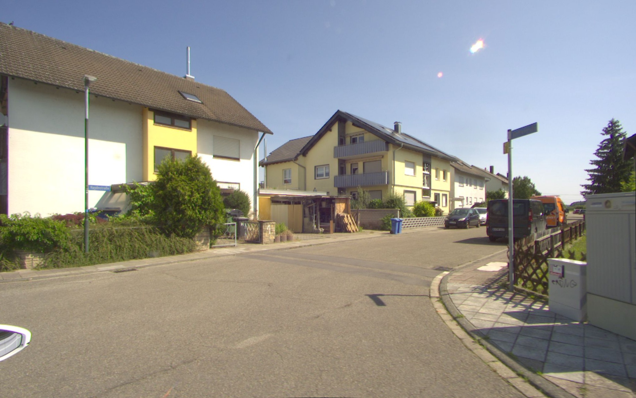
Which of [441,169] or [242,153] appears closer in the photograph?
[242,153]

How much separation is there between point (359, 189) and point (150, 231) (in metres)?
23.7

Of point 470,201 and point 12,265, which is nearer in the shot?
point 12,265

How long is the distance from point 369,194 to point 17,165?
82.7ft

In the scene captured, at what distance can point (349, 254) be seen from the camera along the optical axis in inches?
442

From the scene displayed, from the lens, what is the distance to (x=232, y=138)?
2137cm

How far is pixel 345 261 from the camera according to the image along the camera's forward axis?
31.7 ft

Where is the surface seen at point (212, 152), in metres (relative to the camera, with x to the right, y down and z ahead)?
(-6.60, -3.16, 20.32)

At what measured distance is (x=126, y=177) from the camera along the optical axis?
16.7m

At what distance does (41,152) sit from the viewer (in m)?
14.3

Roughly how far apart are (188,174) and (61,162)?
765 cm

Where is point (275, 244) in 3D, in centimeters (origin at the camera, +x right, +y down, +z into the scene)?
(-191, 169, 1454)

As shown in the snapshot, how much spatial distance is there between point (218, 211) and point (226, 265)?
145 inches

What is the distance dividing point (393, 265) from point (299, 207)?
43.1ft

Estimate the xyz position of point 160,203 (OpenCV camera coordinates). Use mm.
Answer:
(-5541, -40, 11438)

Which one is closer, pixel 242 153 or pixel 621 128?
pixel 242 153

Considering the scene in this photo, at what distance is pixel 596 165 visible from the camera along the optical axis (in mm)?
47679

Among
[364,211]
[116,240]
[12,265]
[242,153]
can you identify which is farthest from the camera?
[364,211]

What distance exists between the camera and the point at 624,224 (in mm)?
3685

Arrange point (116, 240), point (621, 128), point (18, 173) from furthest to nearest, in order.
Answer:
point (621, 128)
point (18, 173)
point (116, 240)

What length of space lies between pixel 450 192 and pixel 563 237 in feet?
115

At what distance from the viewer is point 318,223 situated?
22430mm

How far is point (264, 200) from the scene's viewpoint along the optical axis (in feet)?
79.4
